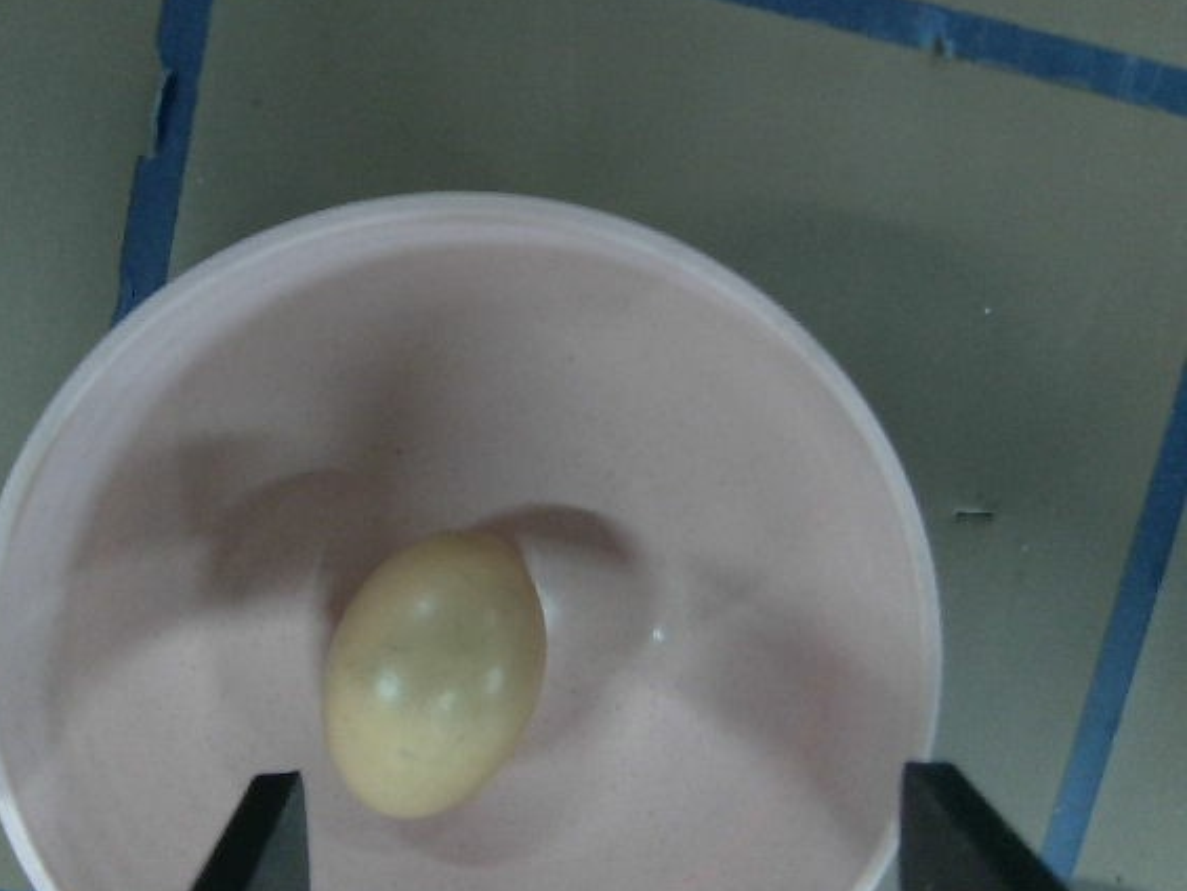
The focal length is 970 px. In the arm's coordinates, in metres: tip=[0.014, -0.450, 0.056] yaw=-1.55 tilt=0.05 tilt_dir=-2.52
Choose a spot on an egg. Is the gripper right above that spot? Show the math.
Egg: at (435, 669)
Going straight down, the gripper lands at: (570, 667)
Error right in the image ≈ -0.028 m
Error up in the image ≈ 0.013 m
Image right, in the arm's axes = (cos(yaw), sin(yaw)) = (cos(-1.55), sin(-1.55)) = (0.021, -1.000)
Image up, in the arm's axes = (-sin(yaw), cos(yaw)) = (1.000, 0.021)
Move = error right * image right + error up * image up = -0.028 * (0.021, -1.000) + 0.013 * (1.000, 0.021) = (0.012, 0.028) m
Goal = tip + move = (0.014, -0.450) + (0.012, 0.028) = (0.026, -0.422) m
Distance to move = sqrt(0.012^2 + 0.028^2) = 0.030 m
Lined up (within 0.02 m)? 0.030 >= 0.02, so no
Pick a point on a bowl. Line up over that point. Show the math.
Bowl: at (725, 463)
Going straight down, the gripper lands at: (570, 667)
Error right in the image ≈ 0.030 m
Error up in the image ≈ 0.048 m
Image right, in the arm's axes = (cos(yaw), sin(yaw)) = (cos(-1.55), sin(-1.55)) = (0.021, -1.000)
Image up, in the arm's axes = (-sin(yaw), cos(yaw)) = (1.000, 0.021)
Move = error right * image right + error up * image up = 0.030 * (0.021, -1.000) + 0.048 * (1.000, 0.021) = (0.049, -0.029) m
Goal = tip + move = (0.014, -0.450) + (0.049, -0.029) = (0.063, -0.479) m
Distance to move = sqrt(0.049^2 + (-0.029)^2) = 0.057 m
Lined up before moving (within 0.02 m)? 0.057 >= 0.02, so no
